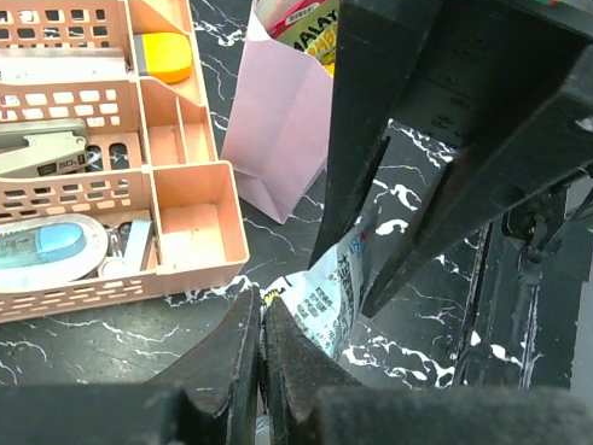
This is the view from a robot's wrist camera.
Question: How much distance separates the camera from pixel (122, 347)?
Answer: 38.9 centimeters.

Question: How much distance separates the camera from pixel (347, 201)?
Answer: 16.3 centimeters.

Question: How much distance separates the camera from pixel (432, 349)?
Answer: 46.7 centimeters.

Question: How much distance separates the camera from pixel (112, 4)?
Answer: 40.0 centimeters.

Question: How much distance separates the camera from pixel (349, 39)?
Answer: 12.1 centimeters.

